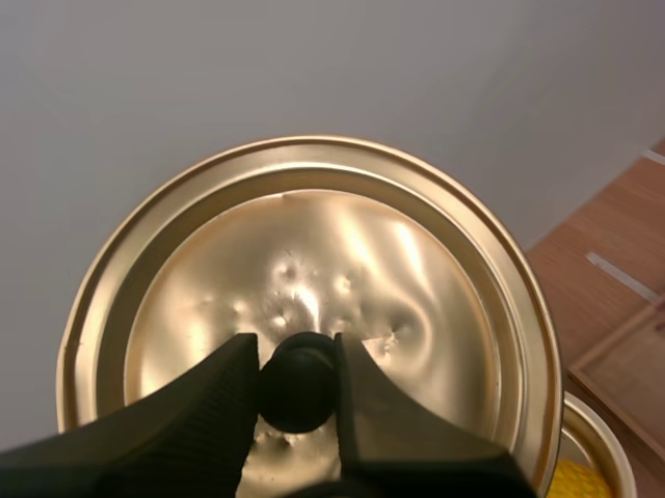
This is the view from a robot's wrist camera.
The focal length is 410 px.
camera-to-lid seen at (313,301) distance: 14 cm
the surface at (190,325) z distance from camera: 15 cm
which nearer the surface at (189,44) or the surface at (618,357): the surface at (189,44)
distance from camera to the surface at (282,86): 28 cm
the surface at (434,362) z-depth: 14 cm
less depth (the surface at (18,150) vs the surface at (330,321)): the surface at (330,321)
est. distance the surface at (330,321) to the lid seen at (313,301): 1 cm
